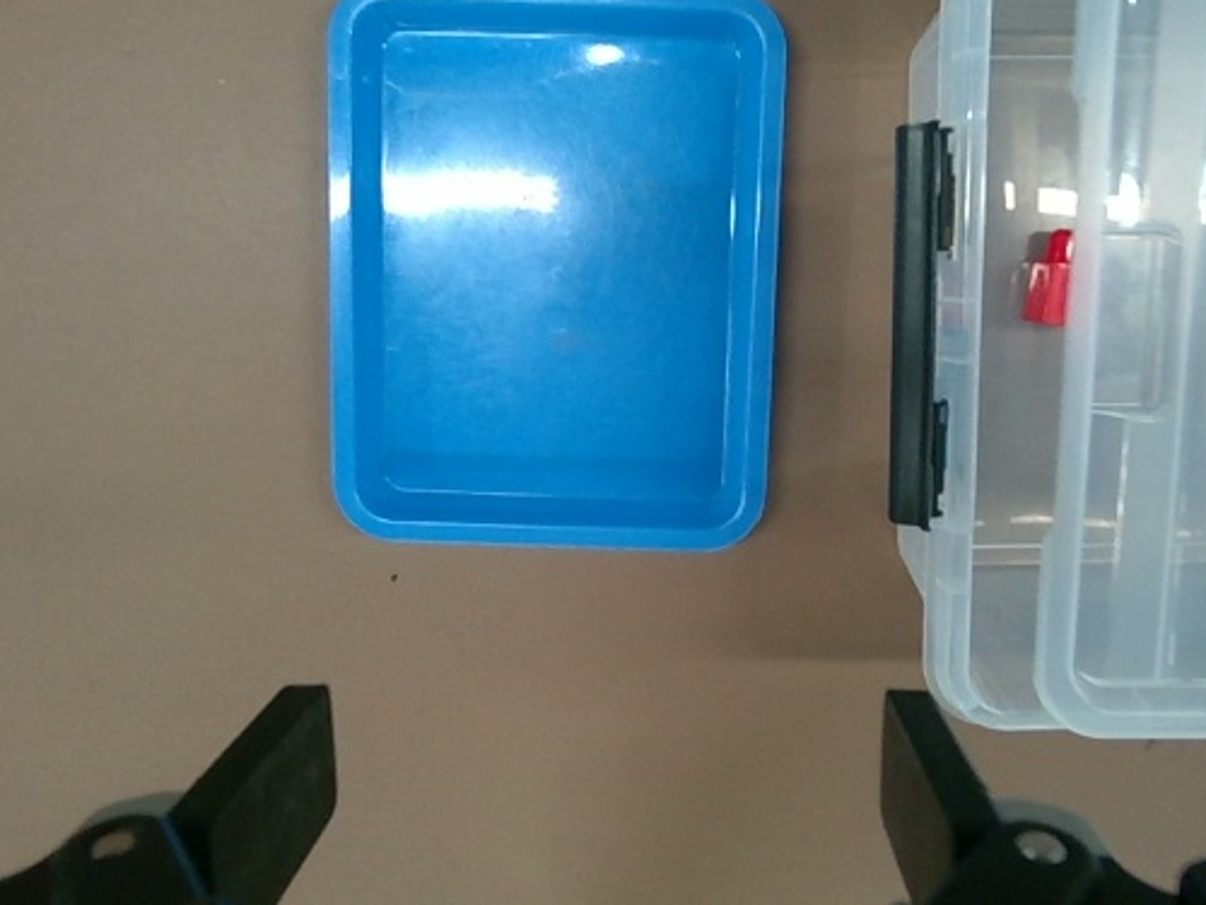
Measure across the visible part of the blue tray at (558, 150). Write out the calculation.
Real size ≈ 26.4 cm
Edge pixels: (330, 255), (774, 271)
Apparent size = √((774 − 330)² + (271 − 255)²) = 444 px
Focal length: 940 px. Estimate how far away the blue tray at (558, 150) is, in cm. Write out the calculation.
Distance from the camera = focal length × real size ÷ apparent size = 940 × 26.4 ÷ 444 = 55.9 cm
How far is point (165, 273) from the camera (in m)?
0.575
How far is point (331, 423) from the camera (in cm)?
59.0
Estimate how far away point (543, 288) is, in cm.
57.9
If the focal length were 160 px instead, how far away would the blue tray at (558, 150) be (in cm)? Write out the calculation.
Distance from the camera = focal length × real size ÷ apparent size = 160 × 26.4 ÷ 444 = 9.5 cm
